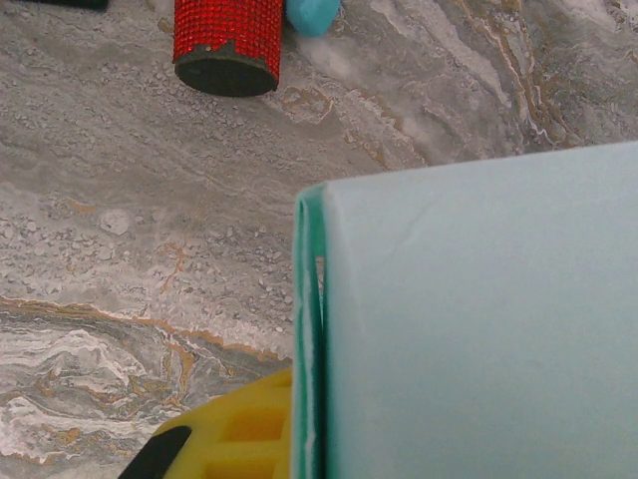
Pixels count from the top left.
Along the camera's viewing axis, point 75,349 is 0.15 m out.
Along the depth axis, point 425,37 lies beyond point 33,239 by 0.04 m.
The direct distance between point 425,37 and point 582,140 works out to 0.10 m.
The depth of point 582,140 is 0.21 m.
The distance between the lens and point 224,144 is 0.17 m.
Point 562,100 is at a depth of 0.21 m.
